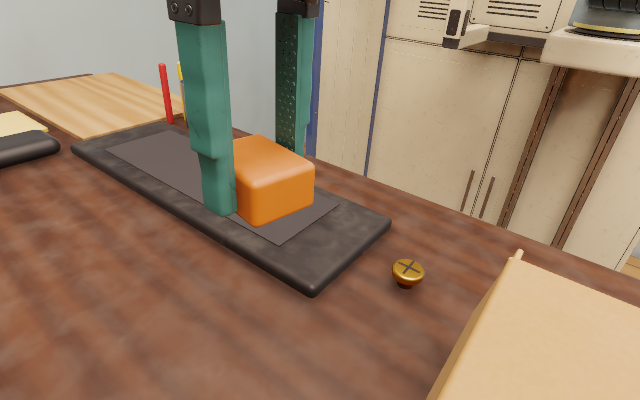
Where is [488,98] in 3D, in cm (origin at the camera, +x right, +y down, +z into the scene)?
(43.3, -26.1, 97.5)

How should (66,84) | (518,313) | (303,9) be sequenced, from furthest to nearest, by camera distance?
(66,84) → (518,313) → (303,9)

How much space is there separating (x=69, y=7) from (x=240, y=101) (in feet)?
3.02

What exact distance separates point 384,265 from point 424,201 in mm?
198

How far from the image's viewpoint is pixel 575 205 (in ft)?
3.03

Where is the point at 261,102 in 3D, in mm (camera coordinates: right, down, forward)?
(-352, -587, 2286)

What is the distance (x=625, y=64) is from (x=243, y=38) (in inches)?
70.28

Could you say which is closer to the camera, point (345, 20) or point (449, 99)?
point (345, 20)

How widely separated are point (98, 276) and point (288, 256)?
0.760 feet

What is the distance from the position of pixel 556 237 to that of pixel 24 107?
1.37 m

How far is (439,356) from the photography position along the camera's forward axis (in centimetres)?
39.2

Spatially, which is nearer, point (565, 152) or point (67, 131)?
point (67, 131)

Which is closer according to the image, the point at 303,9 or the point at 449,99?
the point at 303,9

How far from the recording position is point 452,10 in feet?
2.26

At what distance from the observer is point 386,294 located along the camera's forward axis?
1.521 ft

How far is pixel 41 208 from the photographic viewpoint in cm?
57.8

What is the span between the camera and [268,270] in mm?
474

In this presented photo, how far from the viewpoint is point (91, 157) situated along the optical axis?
0.69m

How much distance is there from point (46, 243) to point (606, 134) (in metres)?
1.06

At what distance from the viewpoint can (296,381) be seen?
35.9 cm

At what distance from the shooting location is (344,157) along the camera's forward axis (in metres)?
1.13

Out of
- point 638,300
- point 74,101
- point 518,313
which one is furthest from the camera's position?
point 74,101

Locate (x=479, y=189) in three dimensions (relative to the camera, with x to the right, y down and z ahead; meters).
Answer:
(0.457, -0.030, 1.087)
